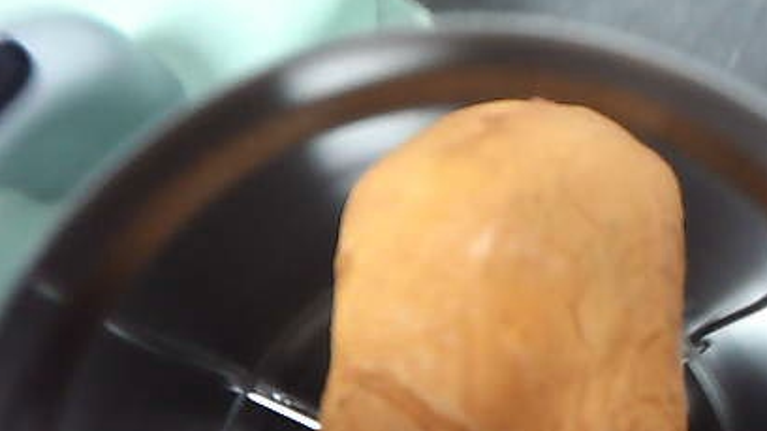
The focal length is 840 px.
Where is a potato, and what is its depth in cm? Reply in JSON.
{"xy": [508, 415], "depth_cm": 8.0}
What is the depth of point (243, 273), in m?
0.15
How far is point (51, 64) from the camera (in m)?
0.15
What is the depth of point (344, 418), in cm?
8.6
